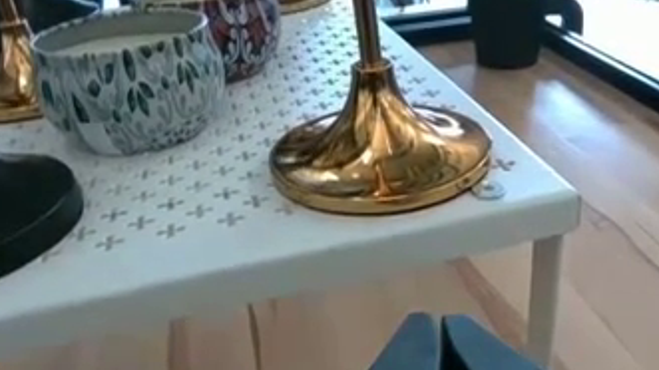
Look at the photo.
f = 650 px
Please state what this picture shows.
The picture shows a white perforated table holding shiny gold-coloured stands and patterned round containers above a wood-look floor.
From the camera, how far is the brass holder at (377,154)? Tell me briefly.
Maybe 17.6 cm.
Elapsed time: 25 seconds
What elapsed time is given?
The elapsed time given is 25 seconds.
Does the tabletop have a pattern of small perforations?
Yes, the tabletop has a pattern of small cross-shaped perforations.
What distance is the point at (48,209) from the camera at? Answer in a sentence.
It's 17.7 cm away.
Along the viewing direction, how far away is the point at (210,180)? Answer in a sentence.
It's about 19.7 cm away.
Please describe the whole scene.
A white table with a pattern of small cross-shaped perforations holds a shiny gold-coloured base, patterned round containers and a black object at the left edge. Beneath and beyond the table is a light brown wood-look floor, with a dark container standing near a bright, dark-framed area in the background. Part of a dark gripper is visible at the bottom of the view.
